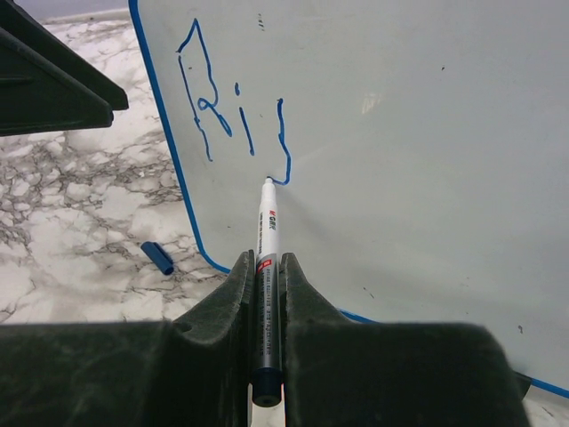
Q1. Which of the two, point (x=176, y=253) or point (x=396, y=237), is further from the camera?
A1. Point (x=176, y=253).

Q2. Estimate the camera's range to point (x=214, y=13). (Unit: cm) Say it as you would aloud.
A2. Sixteen centimetres.

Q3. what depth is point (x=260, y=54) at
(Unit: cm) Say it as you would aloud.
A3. Sixteen centimetres.

